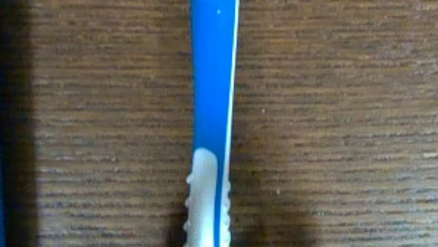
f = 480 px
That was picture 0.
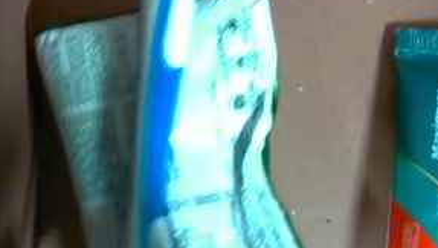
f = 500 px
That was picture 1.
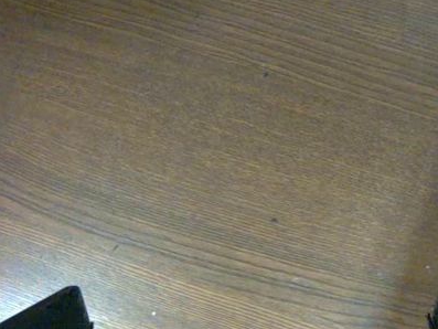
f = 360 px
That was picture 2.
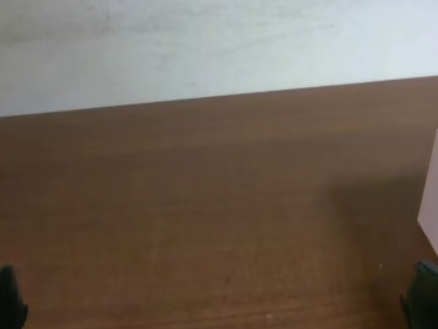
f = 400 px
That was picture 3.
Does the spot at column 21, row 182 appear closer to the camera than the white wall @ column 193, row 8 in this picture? Yes
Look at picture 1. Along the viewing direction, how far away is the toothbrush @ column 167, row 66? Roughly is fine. Approx. 0.10 metres
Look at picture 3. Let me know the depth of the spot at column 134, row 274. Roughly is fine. Approx. 0.33 metres
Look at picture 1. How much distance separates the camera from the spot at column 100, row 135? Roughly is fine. Approx. 0.11 metres
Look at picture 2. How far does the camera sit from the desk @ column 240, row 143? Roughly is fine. Approx. 0.28 metres
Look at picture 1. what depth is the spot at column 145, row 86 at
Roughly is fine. Approx. 0.11 metres
